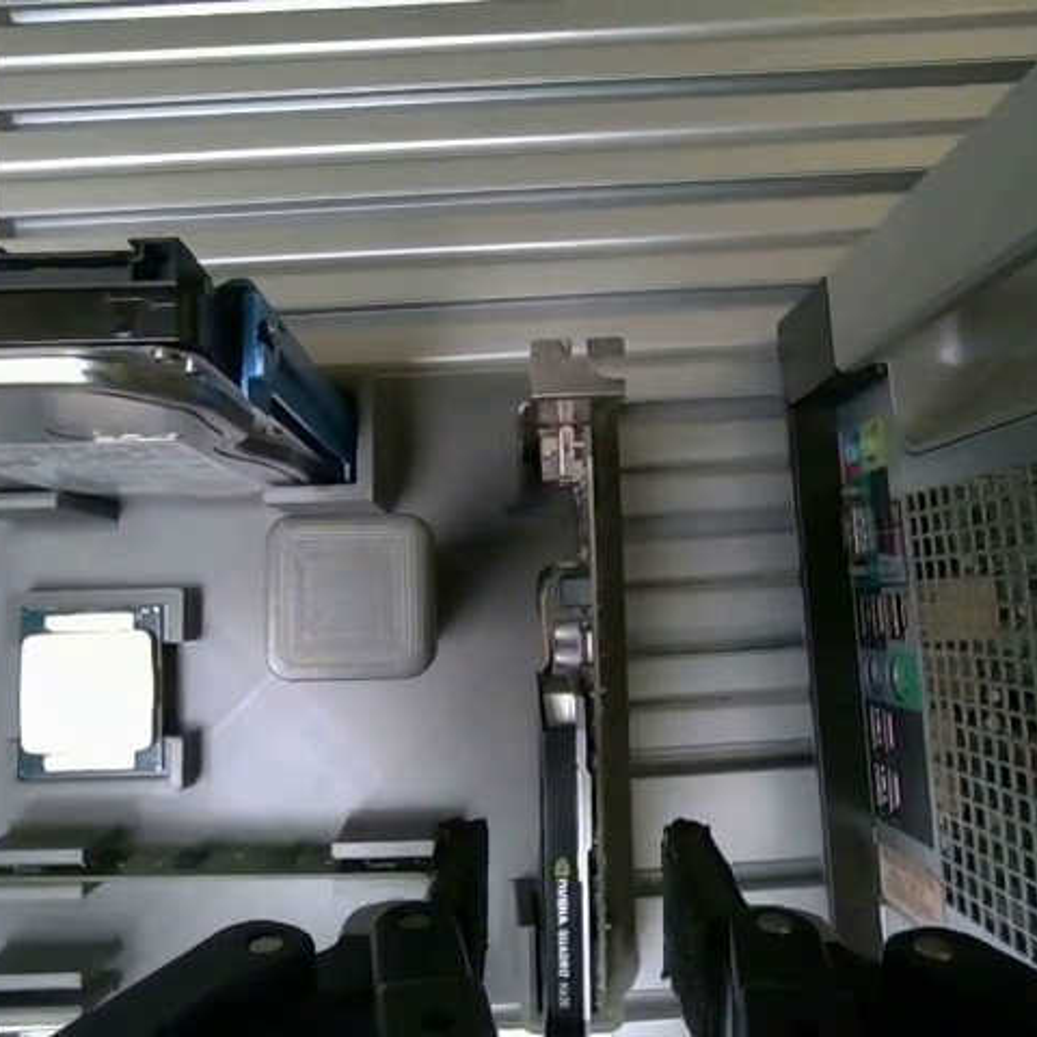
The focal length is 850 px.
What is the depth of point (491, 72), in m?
0.31
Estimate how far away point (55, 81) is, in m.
0.31
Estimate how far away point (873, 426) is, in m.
0.25
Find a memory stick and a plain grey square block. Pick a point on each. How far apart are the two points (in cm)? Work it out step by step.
Memory stick: at (219, 854), depth: about 26.8 cm
Plain grey square block: at (351, 599), depth: about 14.6 cm
Gap across the image: about 11.2 cm
Depth gap = 26.8 - 14.6 = 12.2 cm
Distance = sqrt(gap across the image^2 + depth gap^2) = sqrt(11.2^2 + 12.2^2) = 16.6 cm
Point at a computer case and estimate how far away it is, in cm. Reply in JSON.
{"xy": [1025, 714], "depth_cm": 18.8}
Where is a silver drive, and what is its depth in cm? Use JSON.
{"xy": [57, 409], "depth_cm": 16.0}
